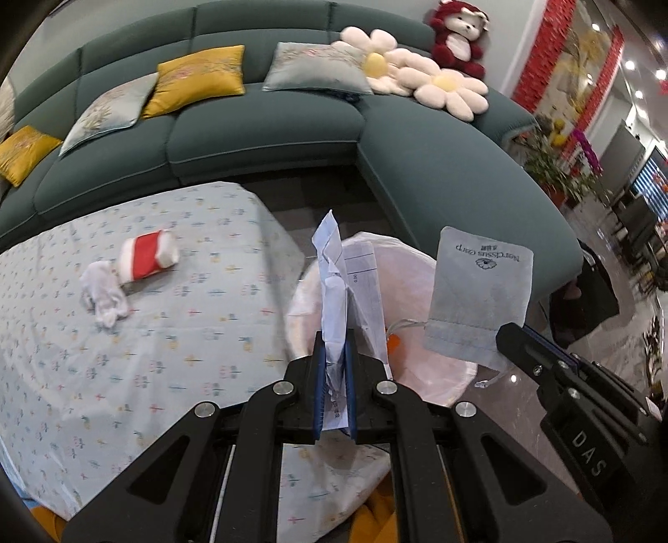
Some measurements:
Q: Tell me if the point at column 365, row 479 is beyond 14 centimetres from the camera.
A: yes
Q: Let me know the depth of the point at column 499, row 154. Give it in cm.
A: About 83.6 centimetres.
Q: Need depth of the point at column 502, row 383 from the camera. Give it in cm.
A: I'd say 75.0 centimetres.
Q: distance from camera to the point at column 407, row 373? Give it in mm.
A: 441 millimetres from the camera.
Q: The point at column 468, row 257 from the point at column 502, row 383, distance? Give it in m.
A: About 0.907 metres.
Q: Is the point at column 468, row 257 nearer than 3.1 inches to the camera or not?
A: no
